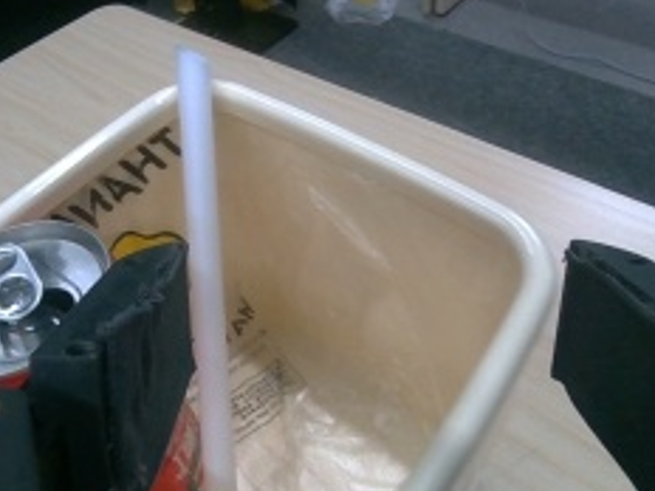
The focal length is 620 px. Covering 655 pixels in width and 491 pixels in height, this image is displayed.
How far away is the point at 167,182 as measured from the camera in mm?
244

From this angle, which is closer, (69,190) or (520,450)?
(69,190)

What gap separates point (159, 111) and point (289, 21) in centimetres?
156.0

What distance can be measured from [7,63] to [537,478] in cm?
51.3

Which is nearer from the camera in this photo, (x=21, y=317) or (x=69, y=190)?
(x=21, y=317)

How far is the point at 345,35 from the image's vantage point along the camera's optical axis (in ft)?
5.376

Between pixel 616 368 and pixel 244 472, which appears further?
pixel 244 472

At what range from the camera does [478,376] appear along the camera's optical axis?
0.488 feet

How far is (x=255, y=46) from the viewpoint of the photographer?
160.6cm

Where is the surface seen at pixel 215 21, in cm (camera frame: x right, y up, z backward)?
(-29.7, 59.6, -161.6)

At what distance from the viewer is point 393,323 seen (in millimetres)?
251

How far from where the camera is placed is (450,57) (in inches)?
61.20

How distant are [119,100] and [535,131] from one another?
1100 mm

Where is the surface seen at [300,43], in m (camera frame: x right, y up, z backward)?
(-0.072, 0.538, -1.626)

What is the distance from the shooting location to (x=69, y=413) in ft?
0.217

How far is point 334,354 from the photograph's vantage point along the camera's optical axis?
0.966ft

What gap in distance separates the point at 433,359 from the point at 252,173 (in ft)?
0.342
